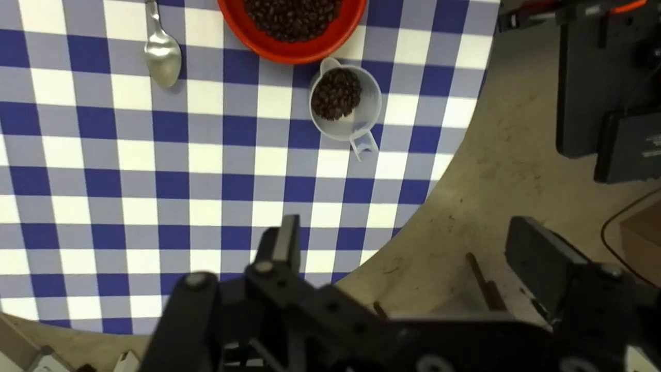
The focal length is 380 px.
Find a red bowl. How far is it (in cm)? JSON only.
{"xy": [306, 52], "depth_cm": 44.6}
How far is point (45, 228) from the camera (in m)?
0.517
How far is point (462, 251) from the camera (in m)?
1.611
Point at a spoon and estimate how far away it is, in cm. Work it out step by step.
Position in the image: (161, 47)
Endpoints: (145, 44), (177, 44)
Size in the image = 177 − 145 = 32 px
Physical size ≈ 3.8 cm
Distance = focal length × physical size / size in the image = 380 × 3.8 / 32 = 45.1 cm
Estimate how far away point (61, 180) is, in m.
0.496
